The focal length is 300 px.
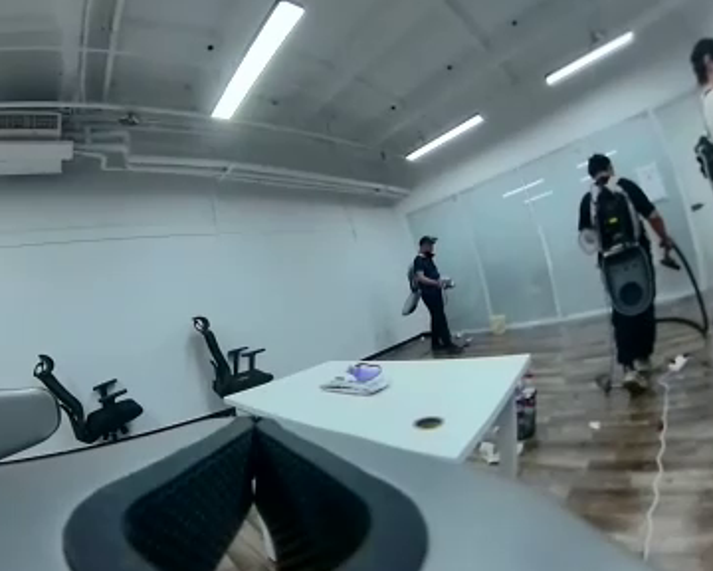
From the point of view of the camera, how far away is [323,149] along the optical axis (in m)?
4.498

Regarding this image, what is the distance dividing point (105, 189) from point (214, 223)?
1320 millimetres

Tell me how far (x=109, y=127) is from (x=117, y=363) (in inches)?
91.19

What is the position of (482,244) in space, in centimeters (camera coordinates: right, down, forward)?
(205.0, -63.4, 498.3)

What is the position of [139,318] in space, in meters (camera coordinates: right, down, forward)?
(-2.081, 0.346, 2.392)

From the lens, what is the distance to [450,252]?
5.334 metres

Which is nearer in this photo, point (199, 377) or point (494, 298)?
point (199, 377)

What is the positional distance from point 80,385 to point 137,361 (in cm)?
60.2

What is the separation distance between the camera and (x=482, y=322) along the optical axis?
5106 millimetres

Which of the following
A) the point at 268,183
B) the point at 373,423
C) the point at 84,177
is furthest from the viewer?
the point at 268,183

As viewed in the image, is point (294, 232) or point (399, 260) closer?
point (294, 232)

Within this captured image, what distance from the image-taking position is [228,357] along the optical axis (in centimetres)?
300.5

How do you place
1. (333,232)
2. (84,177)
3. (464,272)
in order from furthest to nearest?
(464,272) > (333,232) > (84,177)

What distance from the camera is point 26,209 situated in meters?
1.679

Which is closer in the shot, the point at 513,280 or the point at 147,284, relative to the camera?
the point at 147,284

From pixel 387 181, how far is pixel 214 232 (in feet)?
11.343

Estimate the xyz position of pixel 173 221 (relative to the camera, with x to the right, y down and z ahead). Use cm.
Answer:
(-198.3, -73.2, 282.9)

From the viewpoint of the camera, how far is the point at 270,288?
3.570m

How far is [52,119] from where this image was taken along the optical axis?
4.487ft

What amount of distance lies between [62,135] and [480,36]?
477.8 centimetres

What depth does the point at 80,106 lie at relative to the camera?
140.9 centimetres

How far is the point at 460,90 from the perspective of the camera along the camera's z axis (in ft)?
12.370

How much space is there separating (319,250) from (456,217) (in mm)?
2479
